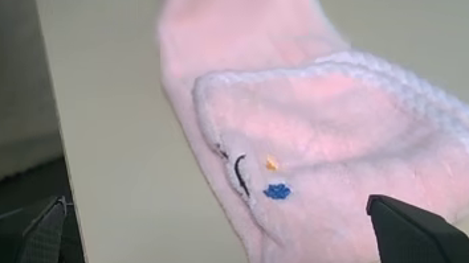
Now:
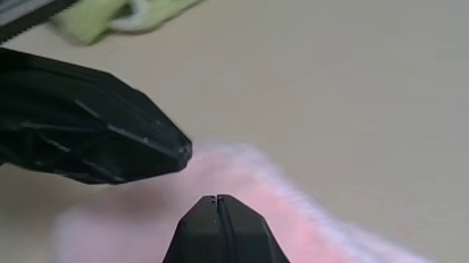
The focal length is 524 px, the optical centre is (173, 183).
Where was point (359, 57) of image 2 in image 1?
out of view
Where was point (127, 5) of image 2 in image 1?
out of view
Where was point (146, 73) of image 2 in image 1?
out of view
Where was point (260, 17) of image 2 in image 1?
out of view
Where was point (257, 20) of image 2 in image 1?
out of view
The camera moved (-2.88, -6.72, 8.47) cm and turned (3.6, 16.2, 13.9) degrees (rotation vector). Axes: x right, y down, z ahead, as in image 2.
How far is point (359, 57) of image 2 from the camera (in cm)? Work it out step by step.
Match in image 1: out of view, so can't triangulate
Depth by eye ≈ 34.1 cm
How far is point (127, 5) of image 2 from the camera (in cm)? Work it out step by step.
Match in image 1: out of view, so can't triangulate
Depth by eye ≈ 37.4 cm
